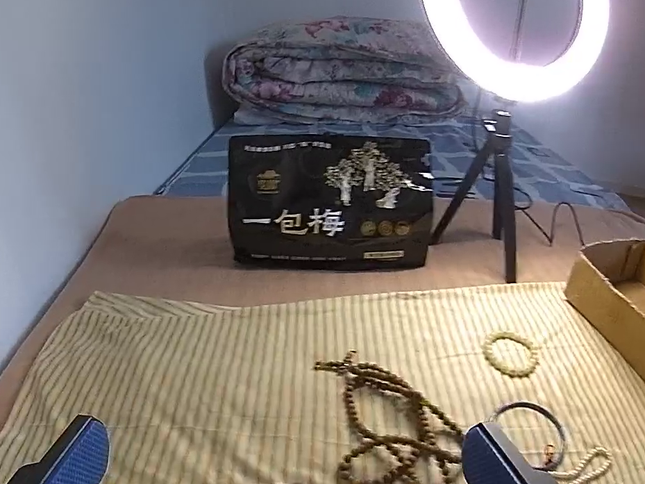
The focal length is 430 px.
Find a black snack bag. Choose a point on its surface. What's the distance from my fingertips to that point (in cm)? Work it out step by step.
Where the fingertips would meet: at (279, 412), depth: about 13.1 cm
Black snack bag: at (330, 203), depth: about 46.9 cm
Forward = object depth - fingertip depth = 46.9 - 13.1 = 33.8 cm
Right of the fingertips: about 5.6 cm
Down from the fingertips: about -14.3 cm
Total distance = sqrt(forward^2 + right^2 + down^2) = sqrt(33.8^2 + 5.6^2 + (-14.3)^2) = 37.1 cm
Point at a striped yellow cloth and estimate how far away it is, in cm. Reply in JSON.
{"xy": [210, 363], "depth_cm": 37.5}
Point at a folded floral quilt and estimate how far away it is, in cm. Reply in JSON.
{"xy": [335, 71], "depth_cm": 107.9}
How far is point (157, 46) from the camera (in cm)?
73.7
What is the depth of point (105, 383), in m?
0.35
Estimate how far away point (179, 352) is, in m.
0.39
